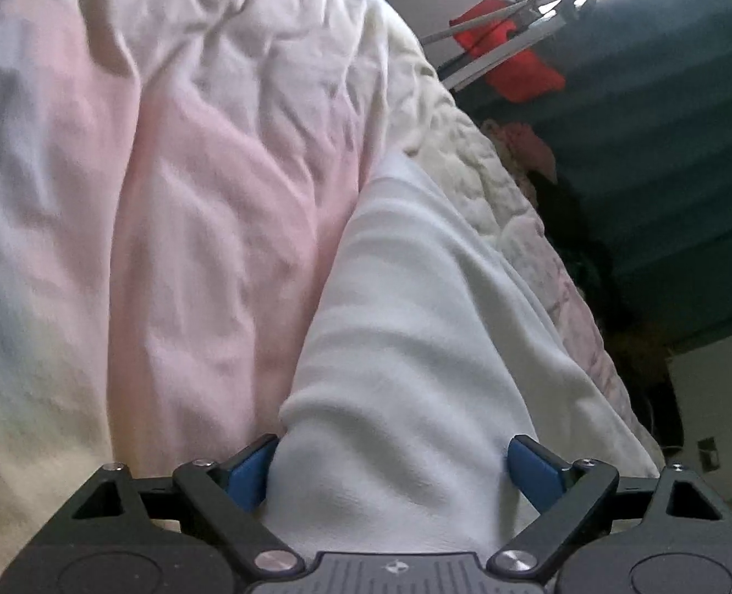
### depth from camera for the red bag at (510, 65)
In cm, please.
100.8 centimeters.

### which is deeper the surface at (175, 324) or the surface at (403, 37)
The surface at (403, 37).

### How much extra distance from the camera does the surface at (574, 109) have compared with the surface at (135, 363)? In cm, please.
107.0 centimeters.

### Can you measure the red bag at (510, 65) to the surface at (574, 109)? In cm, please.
36.9 centimeters.

